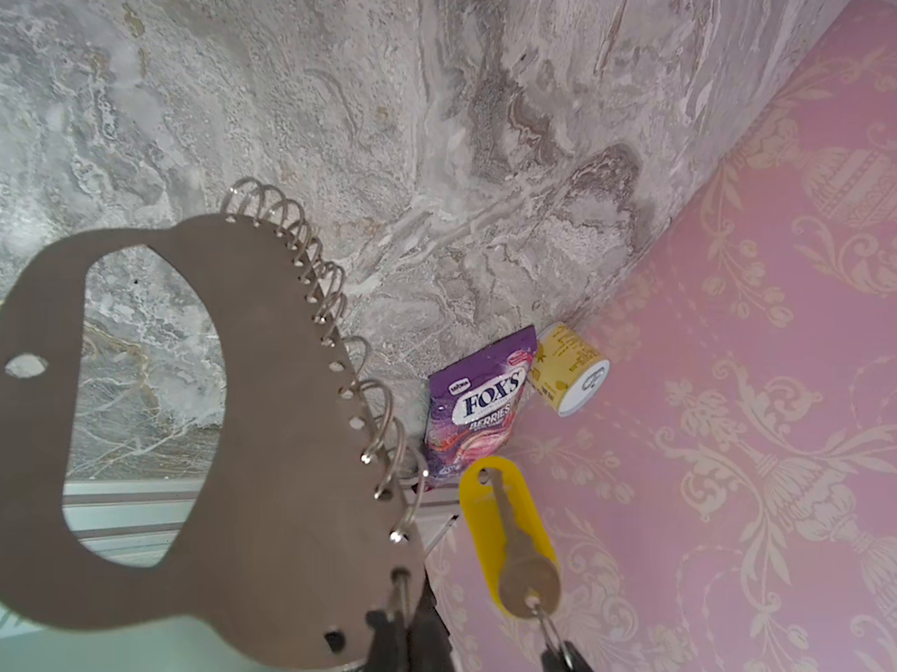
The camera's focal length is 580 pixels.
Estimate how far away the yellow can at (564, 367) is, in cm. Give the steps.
True span: about 7.0 cm
Endpoints: (540, 394), (587, 343)
Span in the image = sqrt((587 - 540)^2 + (394 - 343)^2) = 69 px
Distance = focal length * true span / span in the image = 580 * 7.0 / 69 = 58.8 cm
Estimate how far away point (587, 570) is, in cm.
71.7
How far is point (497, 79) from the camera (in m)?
0.359
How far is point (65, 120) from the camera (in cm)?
22.6
